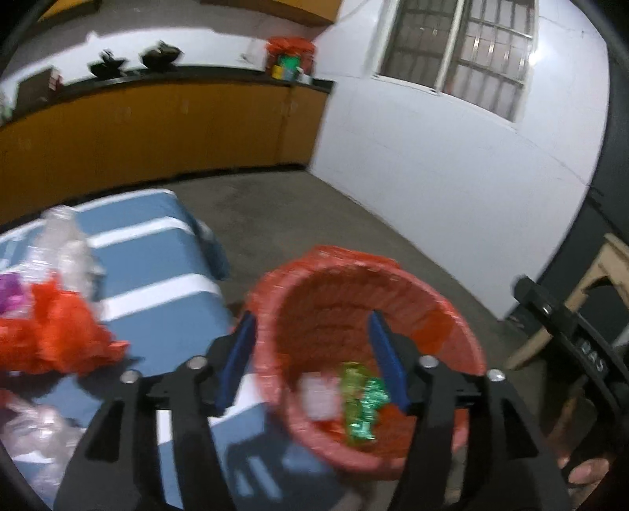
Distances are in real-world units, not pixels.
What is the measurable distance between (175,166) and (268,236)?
2.879 feet

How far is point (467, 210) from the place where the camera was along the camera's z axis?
1155 millimetres

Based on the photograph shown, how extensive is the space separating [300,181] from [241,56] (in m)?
1.300

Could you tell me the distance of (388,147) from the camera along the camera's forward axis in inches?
57.23

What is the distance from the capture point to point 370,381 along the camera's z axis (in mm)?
411

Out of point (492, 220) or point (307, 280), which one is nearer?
point (307, 280)

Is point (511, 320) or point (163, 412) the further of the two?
point (511, 320)

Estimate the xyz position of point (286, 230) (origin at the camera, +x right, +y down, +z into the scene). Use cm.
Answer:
(-14.7, -14.5, 129.0)

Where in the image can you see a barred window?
[464, 55]

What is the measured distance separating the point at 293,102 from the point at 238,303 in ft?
5.014

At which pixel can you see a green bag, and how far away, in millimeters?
(364, 409), 361 millimeters

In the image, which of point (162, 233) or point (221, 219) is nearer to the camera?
point (162, 233)

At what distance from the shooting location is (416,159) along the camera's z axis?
1.322 m

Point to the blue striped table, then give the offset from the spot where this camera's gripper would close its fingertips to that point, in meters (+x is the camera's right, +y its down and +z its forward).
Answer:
(165, 283), offset (-0.160, -0.007, 0.094)

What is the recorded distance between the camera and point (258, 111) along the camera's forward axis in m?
1.462

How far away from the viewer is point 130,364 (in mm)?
145

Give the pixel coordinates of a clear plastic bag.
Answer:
(319, 397)

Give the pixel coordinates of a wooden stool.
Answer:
(595, 274)

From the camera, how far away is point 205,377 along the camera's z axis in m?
0.069

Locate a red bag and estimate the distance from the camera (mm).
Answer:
(433, 335), 313 mm

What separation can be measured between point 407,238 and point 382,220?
0.237 meters

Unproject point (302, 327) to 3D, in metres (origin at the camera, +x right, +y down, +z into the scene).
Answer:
(-0.018, 0.104, 0.349)

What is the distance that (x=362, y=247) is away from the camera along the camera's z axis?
1.336 meters
